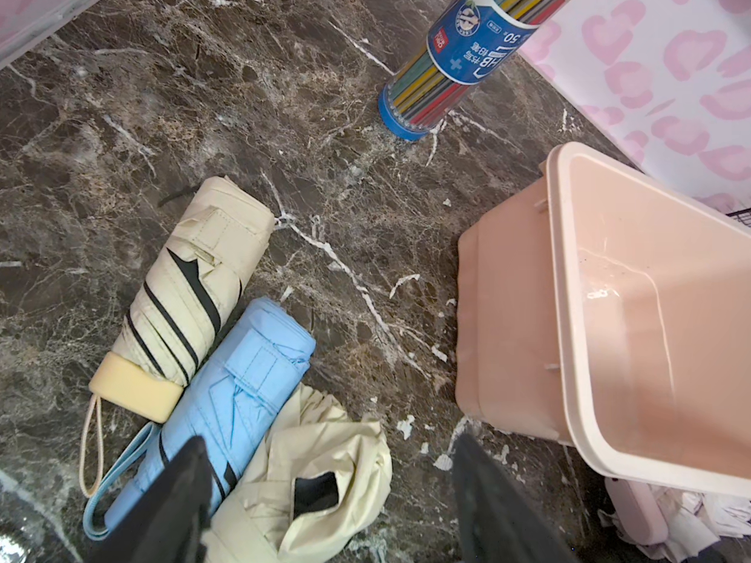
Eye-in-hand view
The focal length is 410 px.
In the wrist camera frame, the gripper points at the loose cream umbrella at column 304, row 480 by going down.
Measured left/right from the fingertips, the loose cream umbrella at column 304, row 480 sits 15mm to the left.
